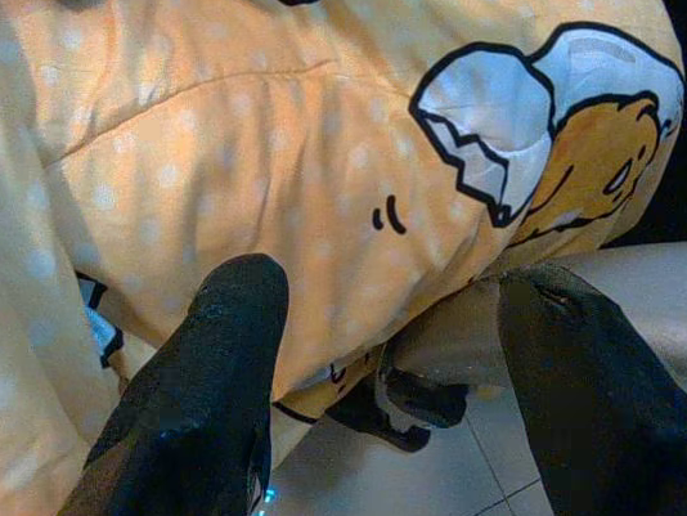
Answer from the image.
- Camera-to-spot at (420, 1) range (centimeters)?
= 31.4
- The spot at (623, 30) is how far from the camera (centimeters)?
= 37.5
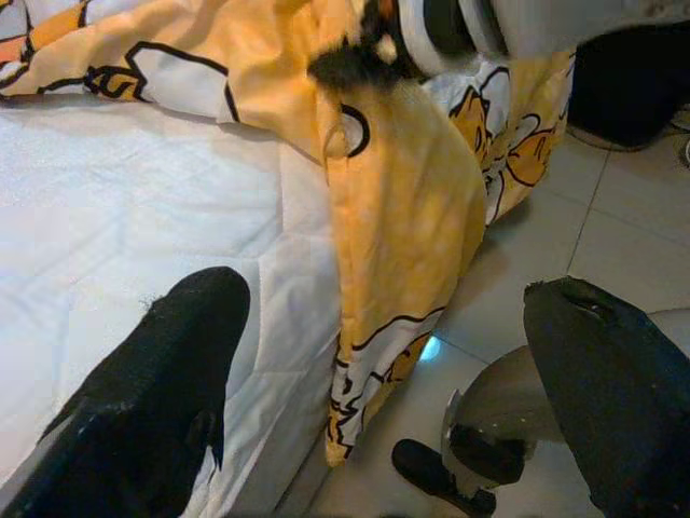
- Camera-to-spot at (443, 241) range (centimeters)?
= 41.9
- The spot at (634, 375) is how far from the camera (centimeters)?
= 6.7
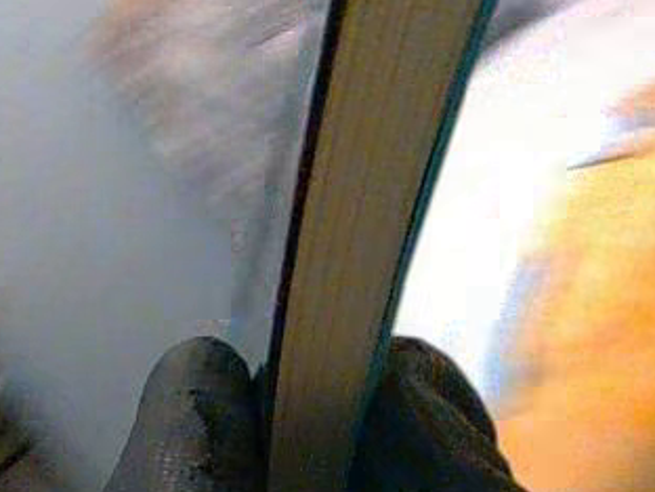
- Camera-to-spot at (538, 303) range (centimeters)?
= 36.4
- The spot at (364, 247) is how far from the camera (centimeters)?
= 6.5
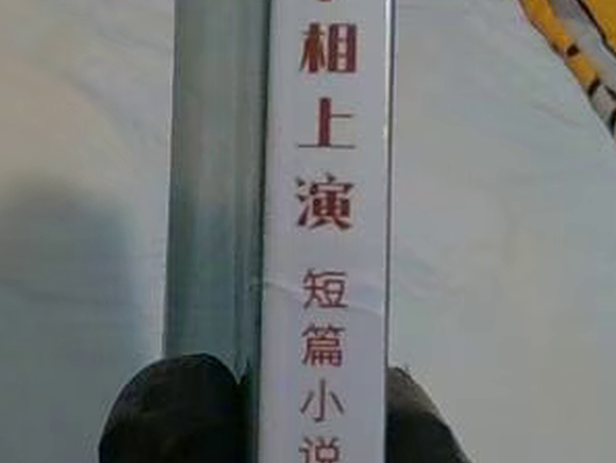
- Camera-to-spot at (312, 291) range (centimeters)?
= 6.8
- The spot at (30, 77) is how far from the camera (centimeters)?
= 34.8
